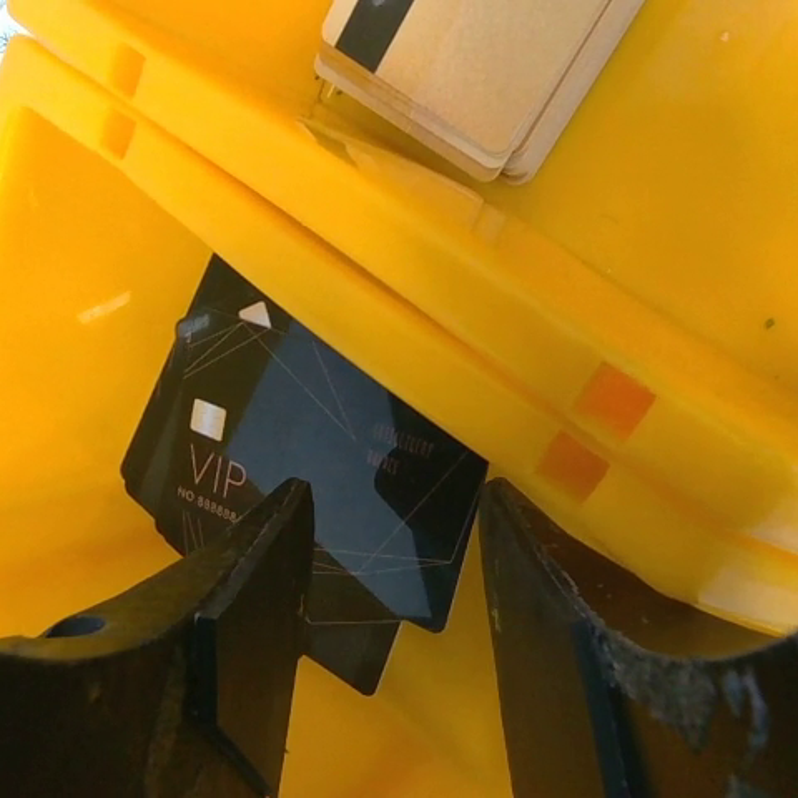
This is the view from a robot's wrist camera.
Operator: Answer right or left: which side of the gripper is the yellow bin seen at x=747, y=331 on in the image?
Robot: right
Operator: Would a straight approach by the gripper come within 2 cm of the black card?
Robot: Nope.
